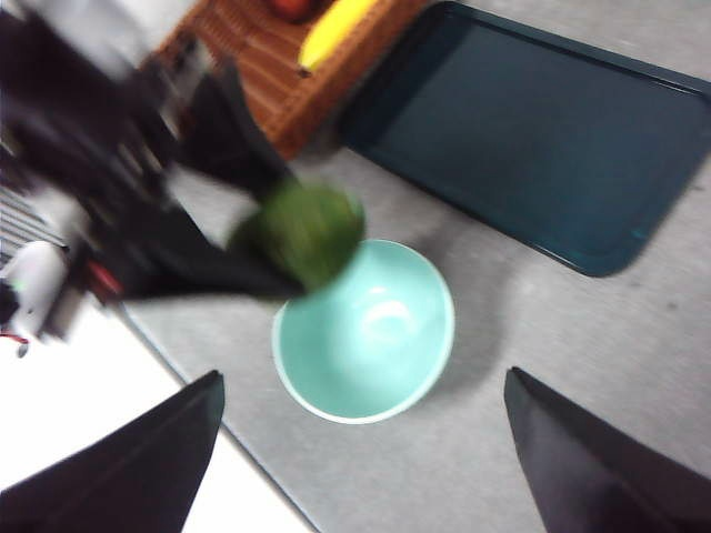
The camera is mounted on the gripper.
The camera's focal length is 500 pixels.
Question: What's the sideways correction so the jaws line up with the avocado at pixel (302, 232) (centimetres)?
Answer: left by 2.8 cm

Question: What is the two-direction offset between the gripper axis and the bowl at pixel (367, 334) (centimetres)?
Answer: right by 0.2 cm and down by 11.2 cm

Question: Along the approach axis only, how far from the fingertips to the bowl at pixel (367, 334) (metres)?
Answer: 0.225 m

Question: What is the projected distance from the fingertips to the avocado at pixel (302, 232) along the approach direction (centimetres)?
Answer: 10.6 cm

